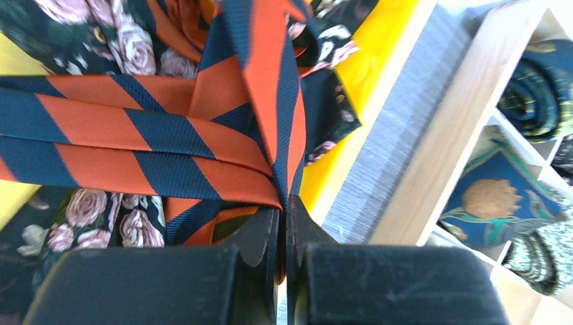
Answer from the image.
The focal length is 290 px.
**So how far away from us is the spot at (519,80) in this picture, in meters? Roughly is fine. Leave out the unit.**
0.24

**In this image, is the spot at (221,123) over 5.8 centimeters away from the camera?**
Yep.

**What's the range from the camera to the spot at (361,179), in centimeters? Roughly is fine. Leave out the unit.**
26

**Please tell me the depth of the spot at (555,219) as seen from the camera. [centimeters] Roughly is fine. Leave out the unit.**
22

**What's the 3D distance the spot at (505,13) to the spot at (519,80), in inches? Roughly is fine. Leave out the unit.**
3

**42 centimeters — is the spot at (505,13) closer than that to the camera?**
Yep.

